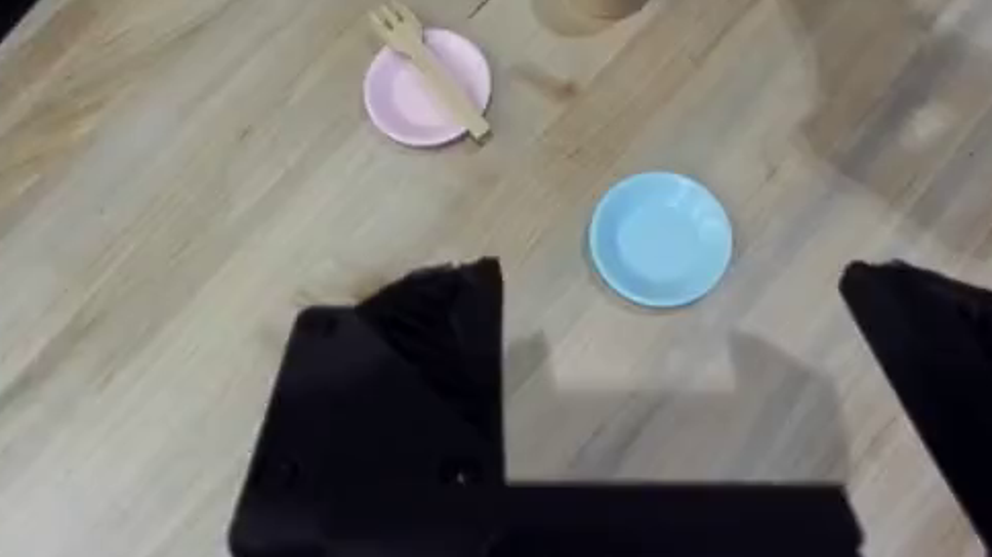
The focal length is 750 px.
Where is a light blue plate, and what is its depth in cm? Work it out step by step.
Location: (663, 228)
Opposite edges: (589, 239), (732, 239)
Size in pixels = 732 - 589 = 143 px
Physical size: about 8.0 cm
Distance = focal length * physical size / size in pixels = 750 * 8.0 / 143 = 42.0 cm
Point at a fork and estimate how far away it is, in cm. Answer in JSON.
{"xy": [394, 21], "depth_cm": 46.9}
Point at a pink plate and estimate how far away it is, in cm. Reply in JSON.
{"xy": [408, 113], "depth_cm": 46.6}
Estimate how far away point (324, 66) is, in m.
0.485
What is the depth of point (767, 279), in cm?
41.9
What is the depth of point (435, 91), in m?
0.463
